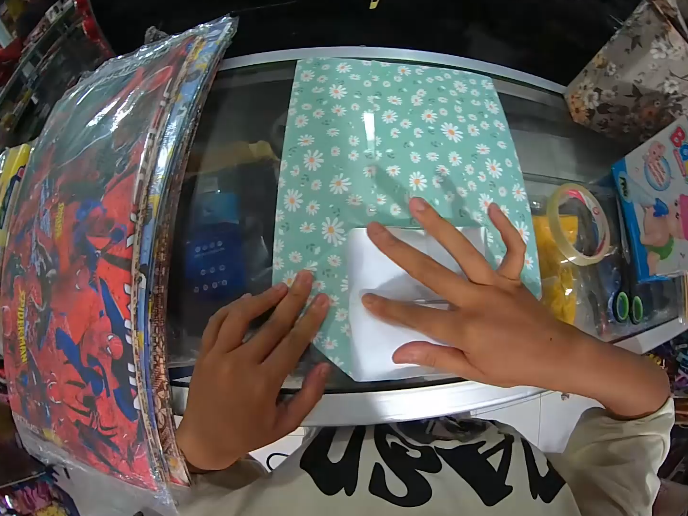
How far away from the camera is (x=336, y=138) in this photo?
0.805 ft

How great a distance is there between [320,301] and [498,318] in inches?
4.87

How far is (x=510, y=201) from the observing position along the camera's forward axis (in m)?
0.23

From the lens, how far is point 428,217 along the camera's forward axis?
0.17 meters

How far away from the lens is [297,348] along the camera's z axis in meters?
0.19

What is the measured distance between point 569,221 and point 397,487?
0.48m

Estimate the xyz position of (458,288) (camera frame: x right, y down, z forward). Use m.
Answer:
(0.069, 0.018, 0.168)

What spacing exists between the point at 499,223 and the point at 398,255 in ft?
0.23

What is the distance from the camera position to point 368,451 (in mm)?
203

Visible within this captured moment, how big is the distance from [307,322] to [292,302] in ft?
0.06

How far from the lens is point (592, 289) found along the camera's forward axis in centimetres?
37.3

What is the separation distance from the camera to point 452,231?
6.74 inches

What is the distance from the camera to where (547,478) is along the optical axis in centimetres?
14.8

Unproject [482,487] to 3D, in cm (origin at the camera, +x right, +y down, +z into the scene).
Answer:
(10.3, 17.6, 15.3)

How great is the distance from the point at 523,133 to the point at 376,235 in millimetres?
844

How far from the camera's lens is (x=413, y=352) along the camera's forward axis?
0.563 feet

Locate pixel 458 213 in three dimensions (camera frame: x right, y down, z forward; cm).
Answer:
(9.6, -3.8, 23.2)

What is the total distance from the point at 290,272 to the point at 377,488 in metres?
0.18
